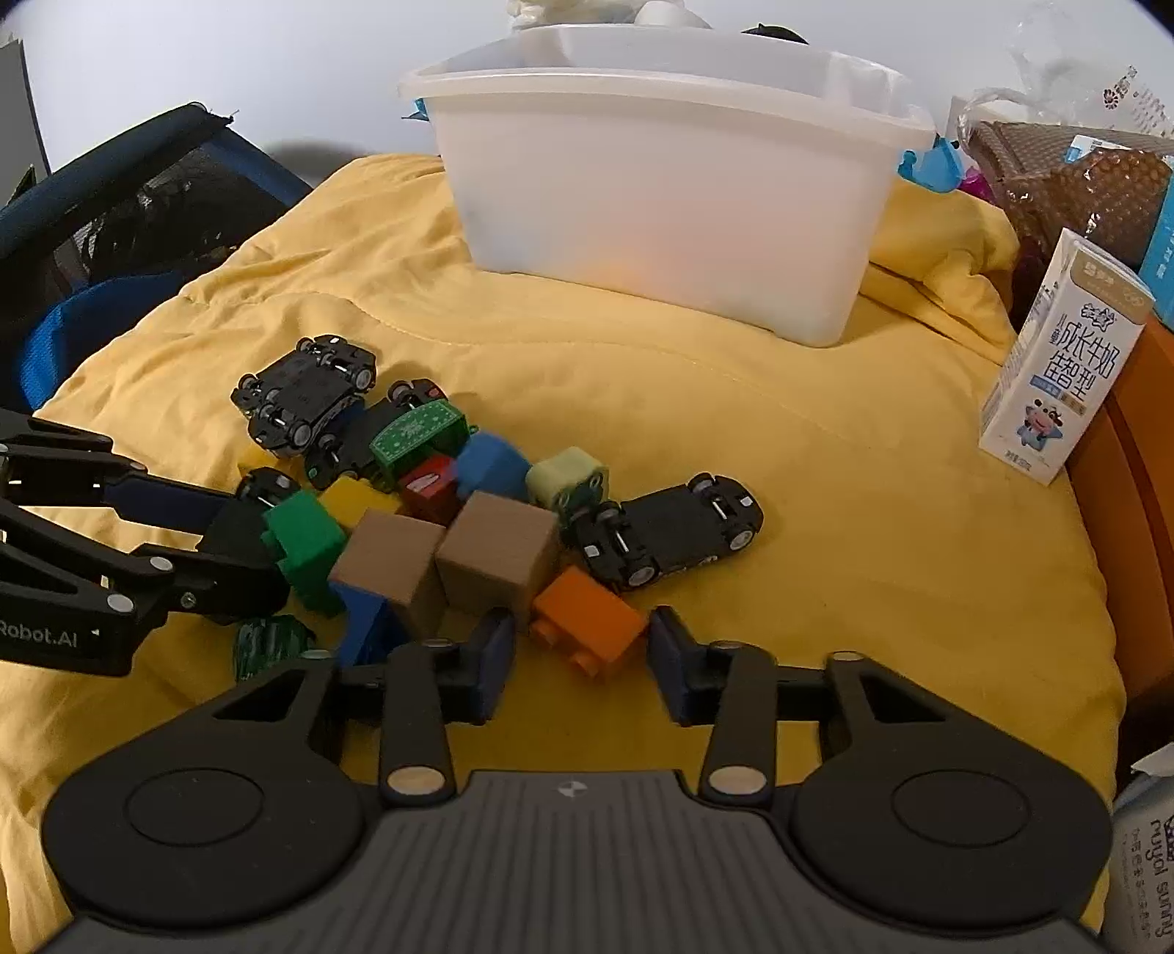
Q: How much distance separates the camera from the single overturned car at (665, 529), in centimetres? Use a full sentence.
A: The single overturned car at (665, 529) sits 17.7 centimetres from the camera.
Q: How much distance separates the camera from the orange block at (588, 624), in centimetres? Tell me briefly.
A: The orange block at (588, 624) sits 15.1 centimetres from the camera.
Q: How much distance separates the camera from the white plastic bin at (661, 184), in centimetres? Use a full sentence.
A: The white plastic bin at (661, 184) sits 22.7 centimetres from the camera.
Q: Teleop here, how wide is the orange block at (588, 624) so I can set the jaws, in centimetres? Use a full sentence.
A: The width across the orange block at (588, 624) works out to 3.0 centimetres.
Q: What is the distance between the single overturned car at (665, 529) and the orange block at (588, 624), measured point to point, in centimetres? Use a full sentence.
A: The vector from the single overturned car at (665, 529) to the orange block at (588, 624) has a length of 4.4 centimetres.
